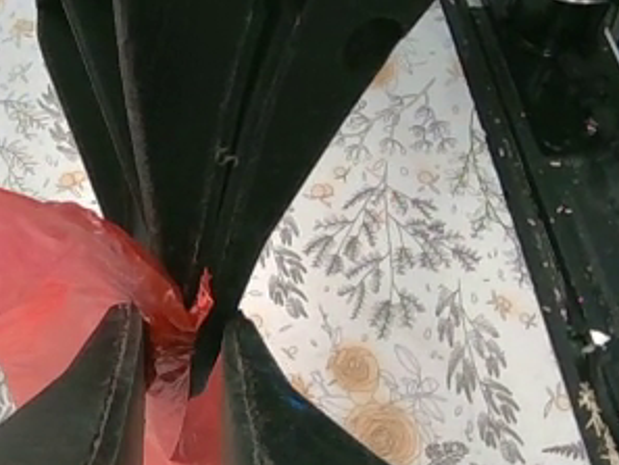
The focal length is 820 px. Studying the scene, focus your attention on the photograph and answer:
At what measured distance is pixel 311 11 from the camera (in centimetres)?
10.5

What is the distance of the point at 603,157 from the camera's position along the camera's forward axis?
1.826 feet

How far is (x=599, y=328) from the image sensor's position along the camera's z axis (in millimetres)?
504

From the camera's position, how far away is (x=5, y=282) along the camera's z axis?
0.500ft

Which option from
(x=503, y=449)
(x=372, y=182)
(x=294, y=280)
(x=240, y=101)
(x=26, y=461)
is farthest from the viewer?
(x=372, y=182)

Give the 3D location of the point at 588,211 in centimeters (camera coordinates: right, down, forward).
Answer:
(17.2, -1.3, 53.9)

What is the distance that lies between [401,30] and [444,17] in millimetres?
519

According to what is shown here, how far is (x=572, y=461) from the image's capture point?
463mm

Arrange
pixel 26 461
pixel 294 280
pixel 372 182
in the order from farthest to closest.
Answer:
pixel 372 182 → pixel 294 280 → pixel 26 461

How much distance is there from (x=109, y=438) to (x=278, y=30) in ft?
0.185

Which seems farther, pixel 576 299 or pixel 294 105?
pixel 576 299

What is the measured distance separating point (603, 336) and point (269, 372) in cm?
43.0

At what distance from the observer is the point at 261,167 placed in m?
0.122

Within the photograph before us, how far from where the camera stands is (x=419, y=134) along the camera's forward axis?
55.9cm

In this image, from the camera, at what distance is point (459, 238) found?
0.524m

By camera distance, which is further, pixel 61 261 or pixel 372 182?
pixel 372 182

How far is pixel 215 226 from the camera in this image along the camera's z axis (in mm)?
129

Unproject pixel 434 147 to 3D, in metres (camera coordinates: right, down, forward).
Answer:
(0.080, -0.056, 0.555)

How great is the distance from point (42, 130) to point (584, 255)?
0.361m

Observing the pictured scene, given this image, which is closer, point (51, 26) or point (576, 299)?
point (51, 26)

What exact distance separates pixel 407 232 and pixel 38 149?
25.2 cm

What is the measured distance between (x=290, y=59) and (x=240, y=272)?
4.0cm

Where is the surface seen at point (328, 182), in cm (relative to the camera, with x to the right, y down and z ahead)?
(1.1, -3.2, 53.9)
